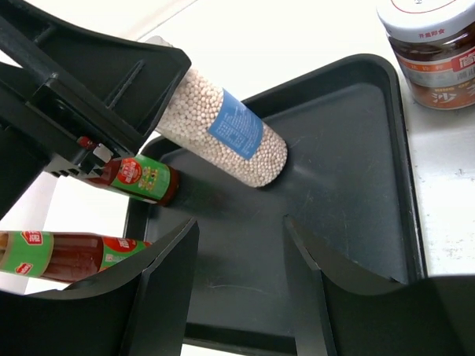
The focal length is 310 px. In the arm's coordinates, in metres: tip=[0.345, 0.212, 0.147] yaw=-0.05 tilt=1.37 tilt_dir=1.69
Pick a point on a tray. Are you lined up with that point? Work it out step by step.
Tray: at (343, 198)
Where the gripper would land if it went straight down: (345, 262)
Offset right in the picture ≈ 0.006 m
Offset up in the picture ≈ 0.050 m
Picture right, in the arm's axes = (cos(yaw), sin(yaw)) = (cos(-0.05), sin(-0.05)) = (0.999, -0.050)
Picture up, in the arm's axes = (-sin(yaw), cos(yaw)) = (0.050, 0.999)
Move = offset right * picture right + offset up * picture up = 0.006 * (0.999, -0.050) + 0.050 * (0.050, 0.999) = (0.008, 0.050) m
Target = tip + move = (0.345, 0.212) + (0.008, 0.050) = (0.353, 0.262) m
Length of the move = sqrt(0.008^2 + 0.050^2) = 0.051 m
Lined up (within 0.02 m)? 0.051 >= 0.02, so no
